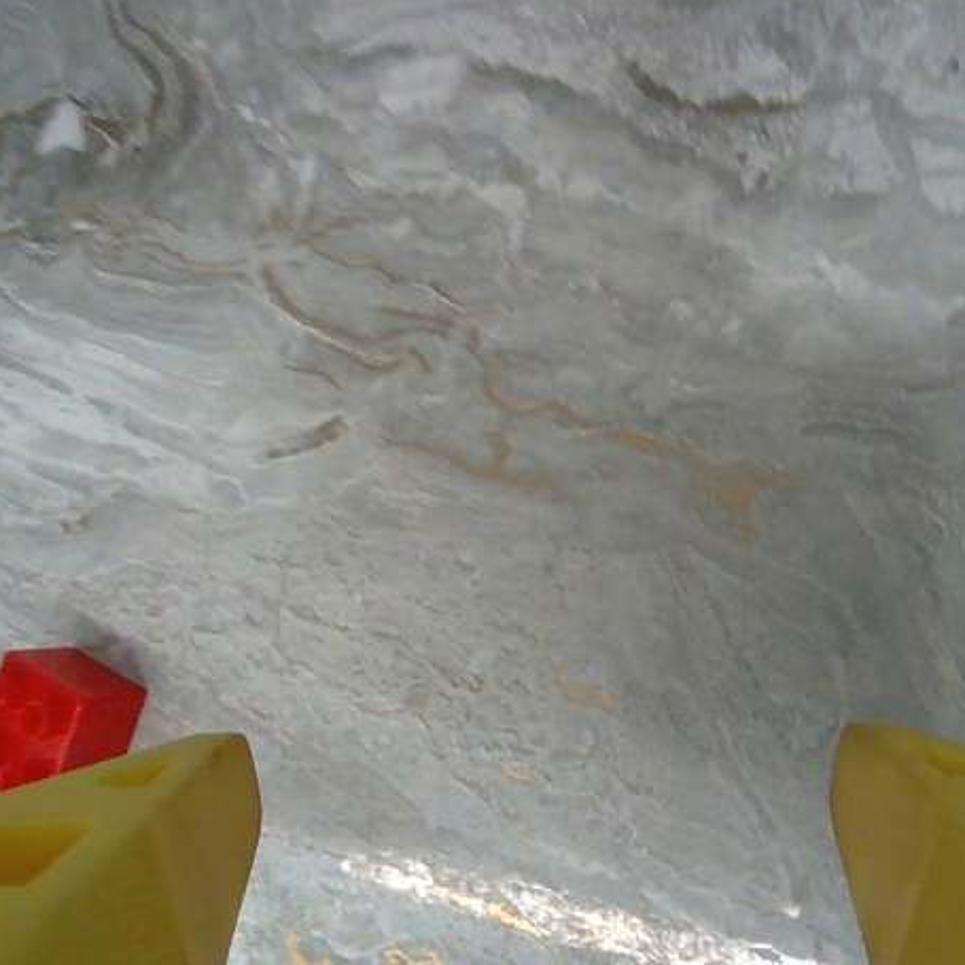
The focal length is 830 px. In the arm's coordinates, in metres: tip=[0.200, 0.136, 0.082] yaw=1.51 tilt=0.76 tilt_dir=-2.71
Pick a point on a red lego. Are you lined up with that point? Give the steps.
Red lego: pixel (60, 711)
Where the gripper would land if lowered vertically: (698, 715)
Offset right in the image: about -0.146 m
Offset up in the image: about -0.001 m
Image right, in the arm's axes = (cos(yaw), sin(yaw)) = (cos(1.51), sin(1.51)) = (0.061, 0.998)
Image up, in the arm's axes = (-sin(yaw), cos(yaw)) = (-0.998, 0.061)
Move = offset right * image right + offset up * image up = -0.146 * (0.061, 0.998) + (-0.001) * (-0.998, 0.061) = (-0.008, -0.146) m
Goal = tip + move = (0.200, 0.136) + (-0.008, -0.146) = (0.192, -0.010) m
Length of the move = sqrt((-0.008)^2 + (-0.146)^2) = 0.146 m
Lined up (within 0.02 m)? 0.146 >= 0.02, so no
